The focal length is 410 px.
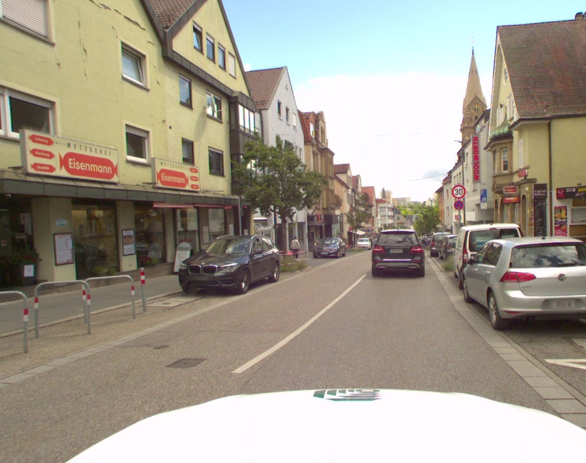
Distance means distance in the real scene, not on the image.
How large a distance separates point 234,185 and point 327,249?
8.59m

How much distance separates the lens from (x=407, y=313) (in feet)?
25.4

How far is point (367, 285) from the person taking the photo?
1203 cm

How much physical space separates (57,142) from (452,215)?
5859cm

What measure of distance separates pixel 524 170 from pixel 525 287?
19.0 meters

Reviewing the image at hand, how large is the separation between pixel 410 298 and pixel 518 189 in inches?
668

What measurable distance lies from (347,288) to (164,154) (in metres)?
9.61

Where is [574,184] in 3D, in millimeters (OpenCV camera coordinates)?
(14987, -2455, 19979)

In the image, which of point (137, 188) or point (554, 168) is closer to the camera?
point (137, 188)

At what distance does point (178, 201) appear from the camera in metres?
16.1

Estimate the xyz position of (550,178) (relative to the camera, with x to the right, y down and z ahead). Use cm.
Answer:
(1385, -279, 2029)

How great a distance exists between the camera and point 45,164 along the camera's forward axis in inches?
421

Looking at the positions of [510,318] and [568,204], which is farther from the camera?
[568,204]

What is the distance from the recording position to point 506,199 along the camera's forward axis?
73.9ft

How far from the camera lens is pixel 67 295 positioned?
38.1 ft

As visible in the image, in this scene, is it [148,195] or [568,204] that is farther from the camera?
[568,204]

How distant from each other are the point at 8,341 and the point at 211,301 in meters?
4.47

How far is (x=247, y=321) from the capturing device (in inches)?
303

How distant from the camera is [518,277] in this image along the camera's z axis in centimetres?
561

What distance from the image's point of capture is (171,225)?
17.3 meters

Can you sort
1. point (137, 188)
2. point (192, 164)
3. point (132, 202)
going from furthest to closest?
point (192, 164) → point (132, 202) → point (137, 188)

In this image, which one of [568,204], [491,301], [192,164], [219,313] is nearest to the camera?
[491,301]

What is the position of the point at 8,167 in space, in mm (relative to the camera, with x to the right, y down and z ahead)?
(-6828, -1542, 10892)
